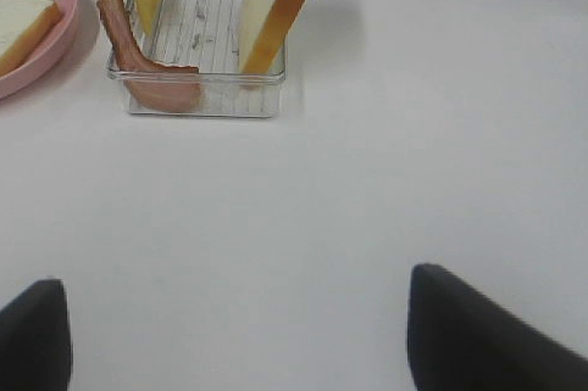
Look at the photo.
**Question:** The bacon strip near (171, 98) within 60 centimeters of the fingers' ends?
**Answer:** yes

